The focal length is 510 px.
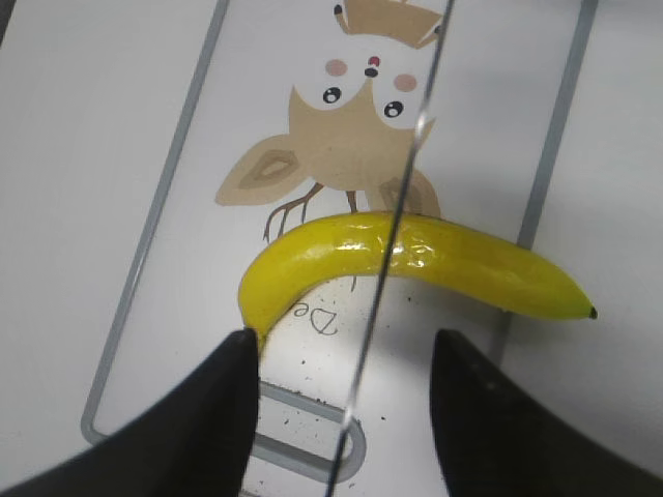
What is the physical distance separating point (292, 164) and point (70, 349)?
184 millimetres

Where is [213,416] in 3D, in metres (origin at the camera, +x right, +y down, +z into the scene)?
(-0.020, 0.030, 0.083)

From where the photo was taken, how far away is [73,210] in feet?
1.084

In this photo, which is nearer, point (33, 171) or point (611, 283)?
point (611, 283)

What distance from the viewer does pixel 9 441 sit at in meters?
0.330

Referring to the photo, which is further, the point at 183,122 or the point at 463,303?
the point at 183,122

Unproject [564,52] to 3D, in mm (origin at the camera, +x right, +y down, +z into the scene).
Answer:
(126, -100, 282)

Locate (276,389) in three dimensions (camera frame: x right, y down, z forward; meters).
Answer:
(-0.035, 0.091, 0.298)

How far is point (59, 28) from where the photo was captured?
340 mm

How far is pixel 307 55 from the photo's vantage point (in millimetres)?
305

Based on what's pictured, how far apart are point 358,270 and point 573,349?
0.124 m

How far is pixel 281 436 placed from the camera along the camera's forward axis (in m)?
0.297

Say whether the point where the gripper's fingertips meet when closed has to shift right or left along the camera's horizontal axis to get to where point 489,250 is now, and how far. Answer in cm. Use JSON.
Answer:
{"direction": "right", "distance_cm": 7.6}

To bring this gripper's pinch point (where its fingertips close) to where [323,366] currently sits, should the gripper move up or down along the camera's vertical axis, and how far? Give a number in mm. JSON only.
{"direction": "down", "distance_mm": 44}

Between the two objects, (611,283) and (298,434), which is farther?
(298,434)

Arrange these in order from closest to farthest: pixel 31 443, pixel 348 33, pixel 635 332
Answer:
pixel 635 332 < pixel 348 33 < pixel 31 443

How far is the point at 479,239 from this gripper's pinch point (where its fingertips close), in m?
0.161

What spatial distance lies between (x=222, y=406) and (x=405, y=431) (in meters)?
0.221

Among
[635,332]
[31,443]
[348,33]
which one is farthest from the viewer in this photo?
[31,443]

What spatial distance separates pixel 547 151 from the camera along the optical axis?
0.282 m

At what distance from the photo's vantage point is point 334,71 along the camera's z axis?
30.1 cm

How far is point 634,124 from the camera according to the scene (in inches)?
10.89

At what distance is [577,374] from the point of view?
27.4cm

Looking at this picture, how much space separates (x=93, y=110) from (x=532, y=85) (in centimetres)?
27.0

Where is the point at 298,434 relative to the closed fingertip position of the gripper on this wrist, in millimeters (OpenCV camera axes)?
(-23, 84, 175)

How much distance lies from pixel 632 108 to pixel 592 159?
3.5 centimetres
